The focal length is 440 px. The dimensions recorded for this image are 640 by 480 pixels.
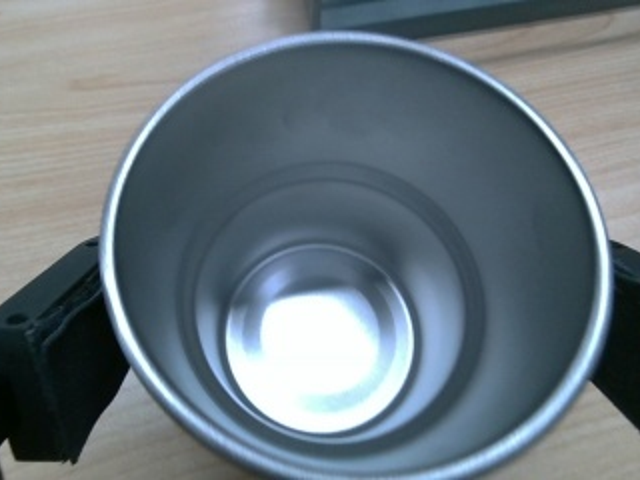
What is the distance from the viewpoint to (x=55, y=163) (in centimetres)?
16.6

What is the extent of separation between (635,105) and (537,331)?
0.572 feet

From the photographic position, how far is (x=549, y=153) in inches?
2.93

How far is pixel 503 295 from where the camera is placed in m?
0.087

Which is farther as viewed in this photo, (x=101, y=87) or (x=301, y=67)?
(x=101, y=87)

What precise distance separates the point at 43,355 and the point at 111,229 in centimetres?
2.0

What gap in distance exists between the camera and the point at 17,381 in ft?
0.199

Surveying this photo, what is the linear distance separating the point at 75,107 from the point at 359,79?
147mm

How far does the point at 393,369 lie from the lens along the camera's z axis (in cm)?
12.3

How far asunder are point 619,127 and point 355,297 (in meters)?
0.144

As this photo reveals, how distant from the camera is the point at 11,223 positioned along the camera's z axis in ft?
0.505

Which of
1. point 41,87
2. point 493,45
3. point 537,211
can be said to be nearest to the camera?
point 537,211

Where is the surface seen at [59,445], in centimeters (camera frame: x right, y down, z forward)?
(-4.0, 3.2, 6.5)

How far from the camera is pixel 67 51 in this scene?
0.191 metres

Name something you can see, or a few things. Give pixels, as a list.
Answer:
- cup [355,261]

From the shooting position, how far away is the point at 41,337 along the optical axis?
0.059 meters

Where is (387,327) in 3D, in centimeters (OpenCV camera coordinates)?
(1.9, 2.6, 12.9)
